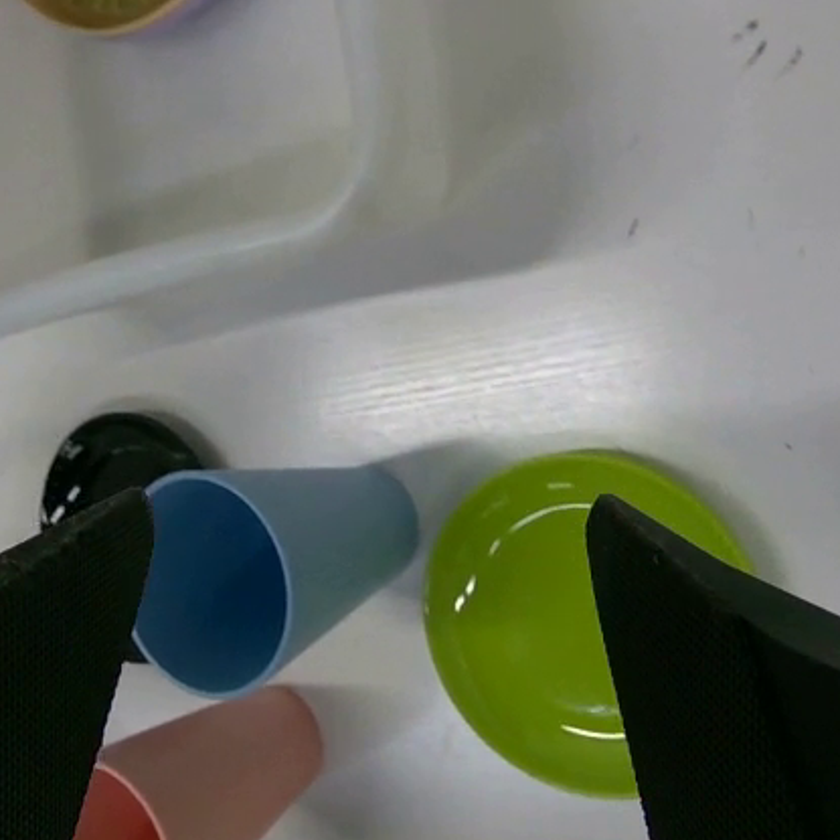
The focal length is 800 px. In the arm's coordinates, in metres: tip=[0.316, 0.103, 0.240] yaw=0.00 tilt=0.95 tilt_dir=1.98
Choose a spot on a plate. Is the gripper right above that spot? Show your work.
Plate: pixel (513, 630)
Going straight down, the gripper lands at: (642, 438)
Offset right in the picture ≈ -0.057 m
Offset up in the picture ≈ -0.091 m
Picture right, in the arm's axes = (cos(yaw), sin(yaw)) = (cos(0.00), sin(0.00)) = (1.000, 0.000)
Picture up, in the arm's axes = (-sin(yaw), cos(yaw)) = (0.000, 1.000)
Move = offset right × picture right + offset up × picture up = -0.057 × (1.000, 0.000) + (-0.091) × (0.000, 1.000) = (-0.057, -0.091) m
New position = tip + move = (0.316, 0.103) + (-0.057, -0.091) = (0.259, 0.012) m
Length of the move = √((-0.057)² + (-0.091)²) = 0.107 m
Lined up (within 0.02 m)? 0.107 ≥ 0.02, so no
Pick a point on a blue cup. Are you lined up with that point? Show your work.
Blue cup: pixel (229, 535)
Going straight down, the gripper lands at: (642, 438)
Offset right in the picture ≈ -0.166 m
Offset up in the picture ≈ -0.045 m
Picture right, in the arm's axes = (cos(yaw), sin(yaw)) = (cos(0.00), sin(0.00)) = (1.000, 0.000)
Picture up, in the arm's axes = (-sin(yaw), cos(yaw)) = (0.000, 1.000)
Move = offset right × picture right + offset up × picture up = -0.166 × (1.000, 0.000) + (-0.045) × (0.000, 1.000) = (-0.166, -0.045) m
New position = tip + move = (0.316, 0.103) + (-0.166, -0.045) = (0.150, 0.058) m
Length of the move = √((-0.166)² + (-0.045)²) = 0.172 m
Lined up (within 0.02 m)? 0.172 ≥ 0.02, so no
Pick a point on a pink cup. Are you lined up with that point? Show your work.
Pink cup: pixel (185, 796)
Going straight down, the gripper lands at: (642, 438)
Offset right in the picture ≈ -0.163 m
Offset up in the picture ≈ -0.151 m
Picture right, in the arm's axes = (cos(yaw), sin(yaw)) = (cos(0.00), sin(0.00)) = (1.000, 0.000)
Picture up, in the arm's axes = (-sin(yaw), cos(yaw)) = (0.000, 1.000)
Move = offset right × picture right + offset up × picture up = -0.163 × (1.000, 0.000) + (-0.151) × (0.000, 1.000) = (-0.163, -0.151) m
New position = tip + move = (0.316, 0.103) + (-0.163, -0.151) = (0.153, -0.048) m
Length of the move = √((-0.163)² + (-0.151)²) = 0.222 m
Lined up (within 0.02 m)? 0.222 ≥ 0.02, so no
